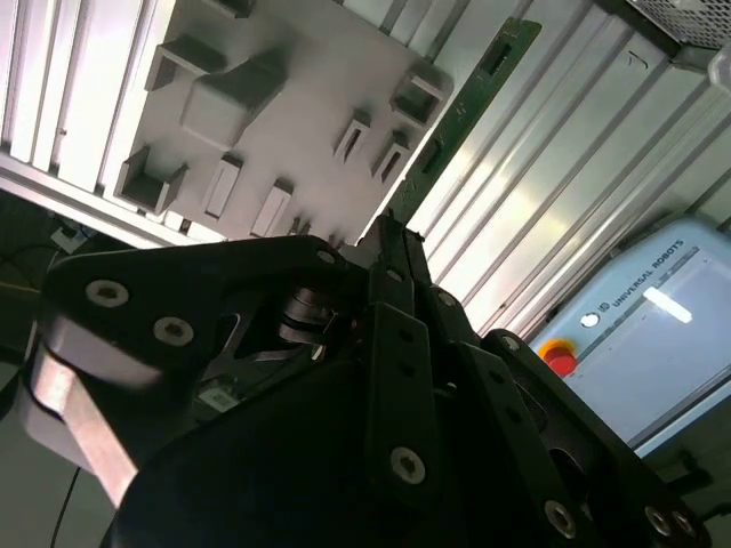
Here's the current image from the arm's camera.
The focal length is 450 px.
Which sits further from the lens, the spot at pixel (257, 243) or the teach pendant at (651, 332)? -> The teach pendant at (651, 332).
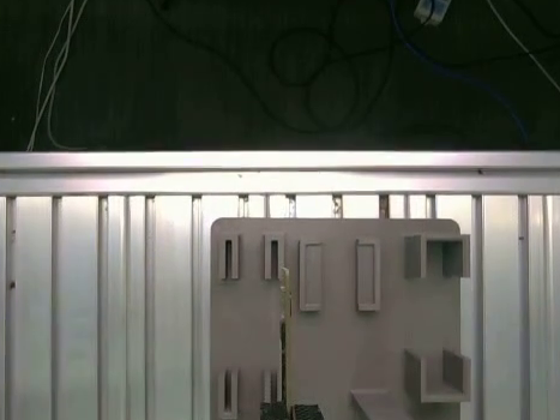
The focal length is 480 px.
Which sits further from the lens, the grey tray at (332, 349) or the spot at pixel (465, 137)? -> The spot at pixel (465, 137).
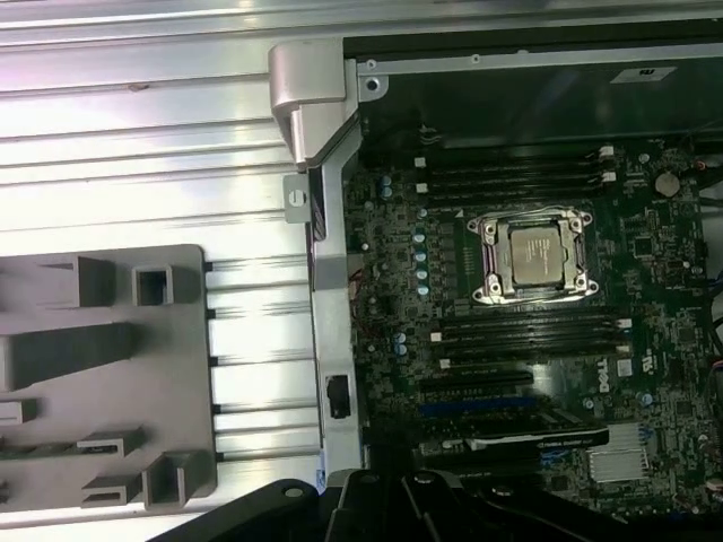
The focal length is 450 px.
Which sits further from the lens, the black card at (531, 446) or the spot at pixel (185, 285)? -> The spot at pixel (185, 285).
